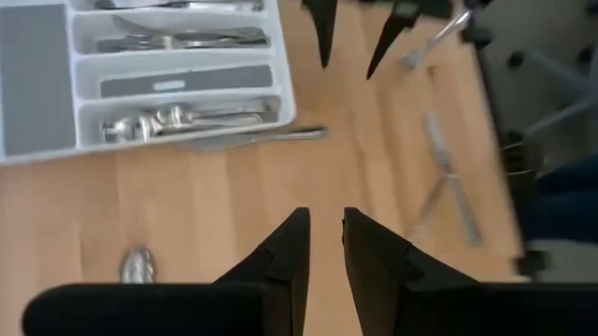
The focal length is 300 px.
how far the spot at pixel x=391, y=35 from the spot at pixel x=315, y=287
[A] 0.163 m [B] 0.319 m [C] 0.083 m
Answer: [B]
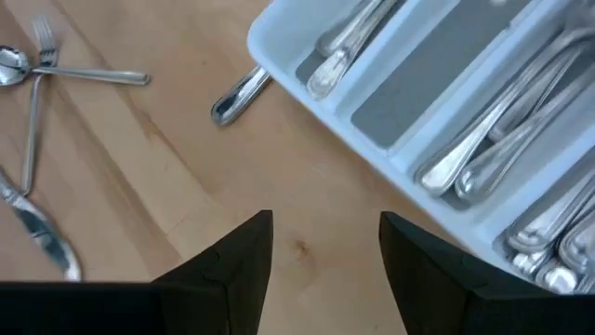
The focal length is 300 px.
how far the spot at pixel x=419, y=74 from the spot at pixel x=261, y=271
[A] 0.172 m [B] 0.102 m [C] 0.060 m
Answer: [A]
